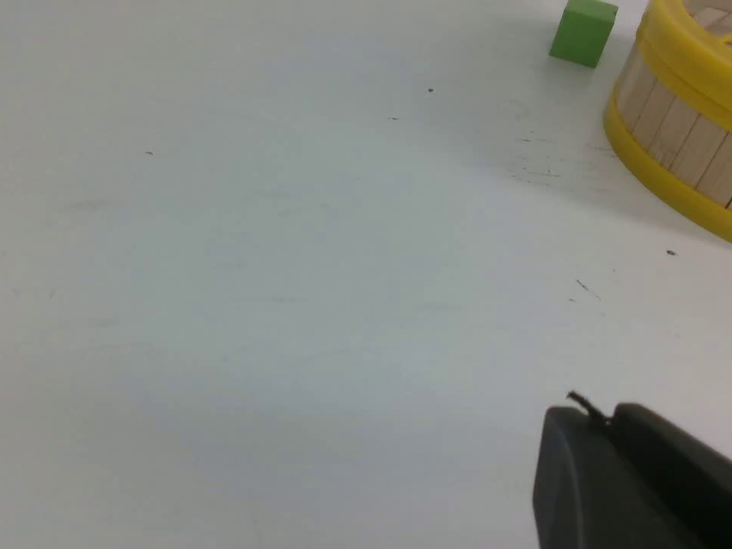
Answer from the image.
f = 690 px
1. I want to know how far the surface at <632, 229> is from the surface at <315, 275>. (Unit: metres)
0.171 m
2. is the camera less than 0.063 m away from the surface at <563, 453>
no
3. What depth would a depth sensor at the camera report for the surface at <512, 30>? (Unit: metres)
0.526 m
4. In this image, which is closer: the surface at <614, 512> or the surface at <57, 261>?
the surface at <614, 512>
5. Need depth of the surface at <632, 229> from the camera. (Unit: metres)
0.363 m
